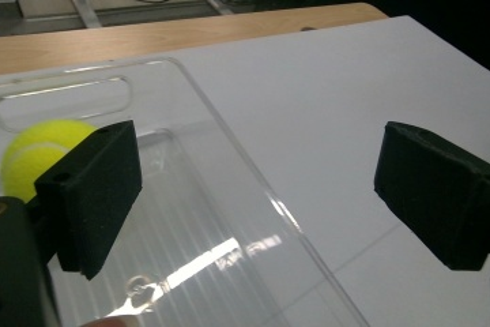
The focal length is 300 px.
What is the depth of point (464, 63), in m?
0.536
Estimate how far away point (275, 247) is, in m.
0.208
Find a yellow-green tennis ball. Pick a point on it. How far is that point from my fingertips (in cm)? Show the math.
Where the fingertips would meet: at (252, 150), depth ~ 10.8 cm
Yellow-green tennis ball: at (45, 141), depth ~ 16.5 cm
Ahead = object depth - fingertip depth = 16.5 - 10.8 = 5.7 cm
Right of the fingertips ~ -11.4 cm
Down from the fingertips ~ -0.8 cm
Distance = sqrt(ahead**2 + right**2 + down**2) = sqrt(5.7**2 + (-11.4)**2 + (-0.8)**2) = 12.8 cm
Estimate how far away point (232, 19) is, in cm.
48.4
